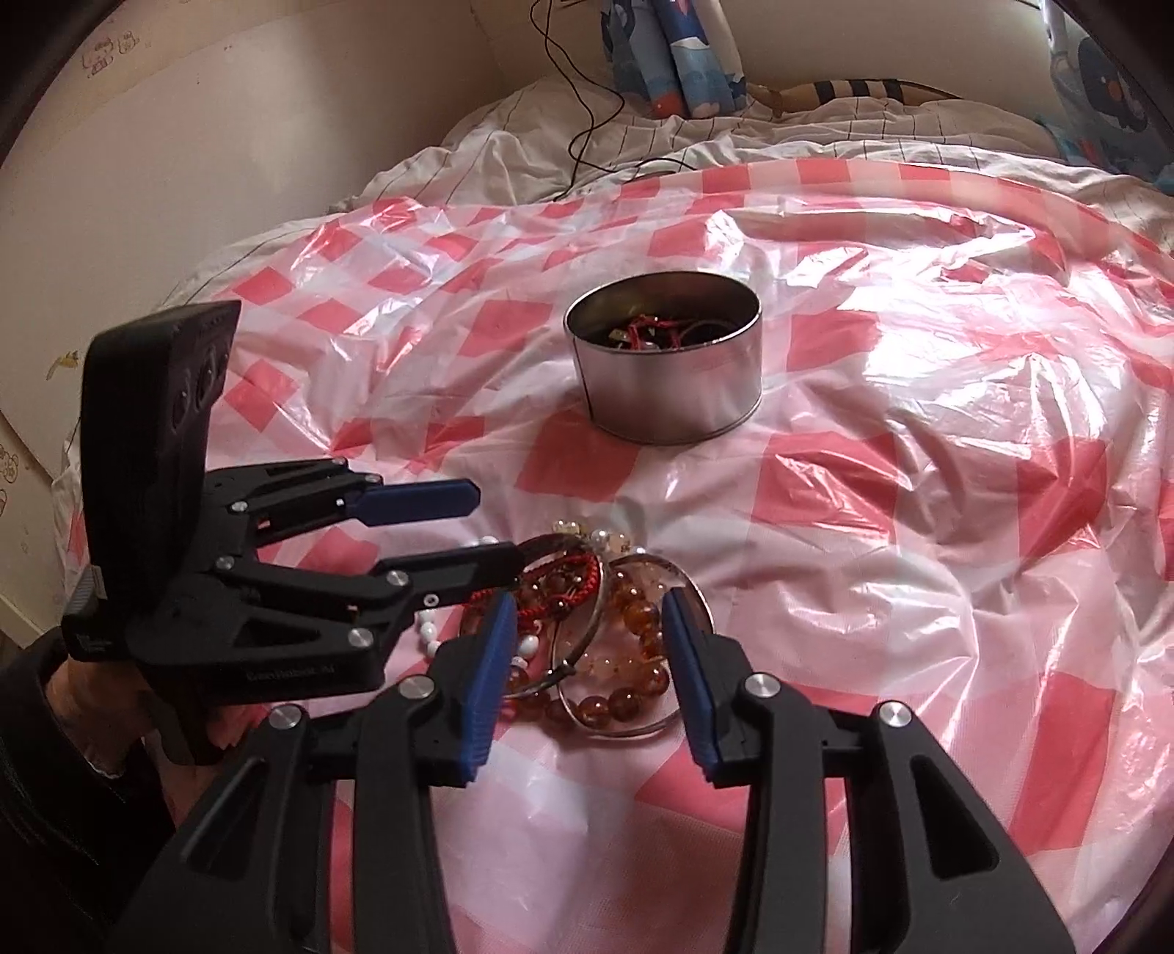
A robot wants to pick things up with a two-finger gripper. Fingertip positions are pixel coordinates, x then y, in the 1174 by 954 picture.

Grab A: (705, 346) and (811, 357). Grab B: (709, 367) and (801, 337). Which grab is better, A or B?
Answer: A

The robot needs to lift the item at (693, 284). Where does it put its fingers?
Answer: [[701, 329], [770, 315]]

